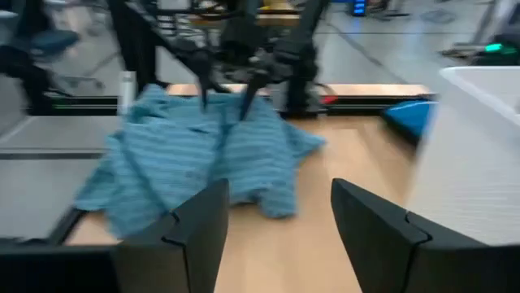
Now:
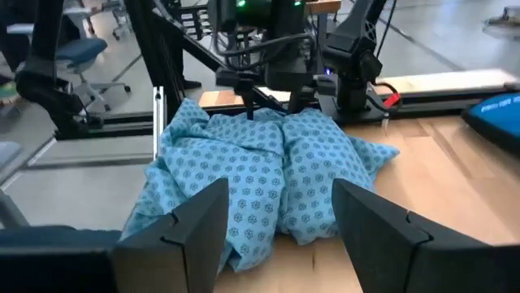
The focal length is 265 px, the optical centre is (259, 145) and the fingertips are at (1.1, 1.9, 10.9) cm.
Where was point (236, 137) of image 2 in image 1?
[187, 118]
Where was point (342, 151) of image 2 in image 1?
[273, 137]
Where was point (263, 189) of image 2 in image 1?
[198, 162]
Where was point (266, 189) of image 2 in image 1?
[201, 162]
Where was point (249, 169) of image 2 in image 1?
[191, 145]
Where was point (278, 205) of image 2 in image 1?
[207, 176]
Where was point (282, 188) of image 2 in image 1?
[214, 162]
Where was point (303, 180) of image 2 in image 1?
[234, 158]
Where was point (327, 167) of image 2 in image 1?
[256, 150]
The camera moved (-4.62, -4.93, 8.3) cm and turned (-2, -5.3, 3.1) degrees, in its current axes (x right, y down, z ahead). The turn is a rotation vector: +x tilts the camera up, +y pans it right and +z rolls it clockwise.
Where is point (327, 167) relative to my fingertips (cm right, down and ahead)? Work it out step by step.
Same point in image 1: (256, 150)
Lens distortion: small
Without the rotation = (256, 150) rotated by (2, 5.3, -3.1) degrees = (281, 140)
Disparity in x = 281 − 327 = -46 px
Pixels from centre = 281 − 259 = 22 px
Depth = (focal length × move right − pixels from centre × move ahead) ÷ disparity = (265 × (-4.62) − 22 × 8.3) ÷ (-46) = (-1224.3 − 182.6) ÷ (-46) = -1406.9 ÷ (-46) = 30.6 cm
Right of the camera = (x − centre x) × depth ÷ focal length = (327 − 259) × 30.6 ÷ 265 = 7.9 cm
Down from the camera = (y − centre y) × depth ÷ focal length = (167 − 145) × 30.6 ÷ 265 = 2.5 cm
Offset = (right, down, depth) − fingertips = (7.9, 2.5, 30.6) − (1.1, 1.9, 10.9) = (6.8, 0.6, 19.7) cm
Would closing now pinch that exact spot? no
